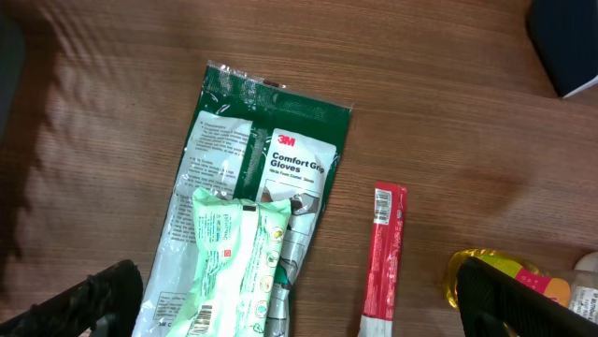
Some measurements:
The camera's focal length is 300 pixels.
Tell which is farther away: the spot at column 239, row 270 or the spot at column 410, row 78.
the spot at column 410, row 78
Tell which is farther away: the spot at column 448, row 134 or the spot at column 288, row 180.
the spot at column 448, row 134
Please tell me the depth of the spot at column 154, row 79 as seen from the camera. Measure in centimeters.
28.1 cm
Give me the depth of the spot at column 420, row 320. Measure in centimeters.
28.6 cm
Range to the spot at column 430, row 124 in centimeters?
30.9 cm
